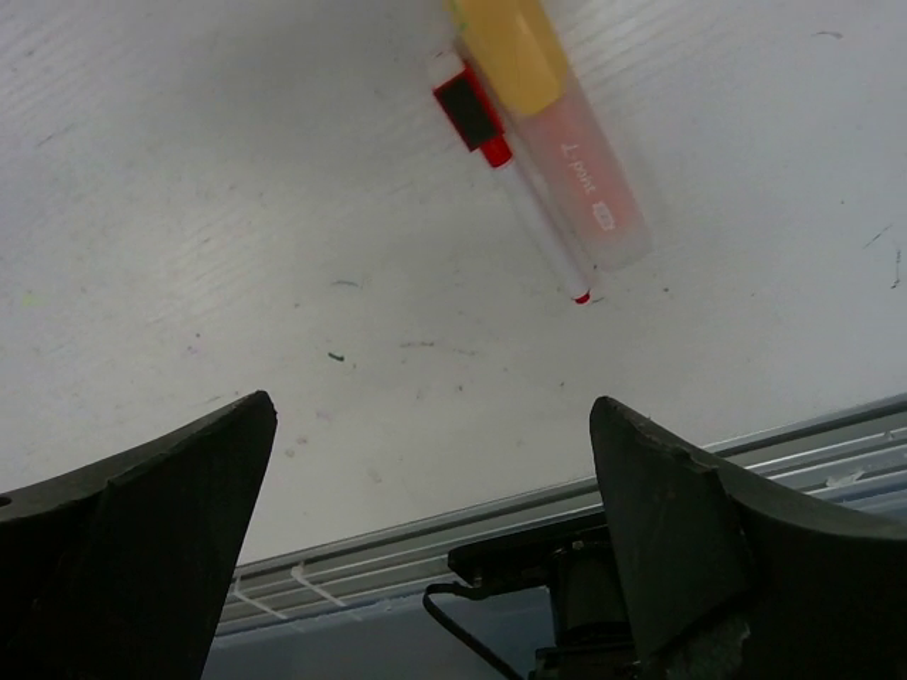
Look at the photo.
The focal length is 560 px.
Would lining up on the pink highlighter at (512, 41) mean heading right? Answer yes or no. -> Yes.
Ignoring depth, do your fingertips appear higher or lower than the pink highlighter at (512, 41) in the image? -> Lower.
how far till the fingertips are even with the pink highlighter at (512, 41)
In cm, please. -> 9.0 centimeters.
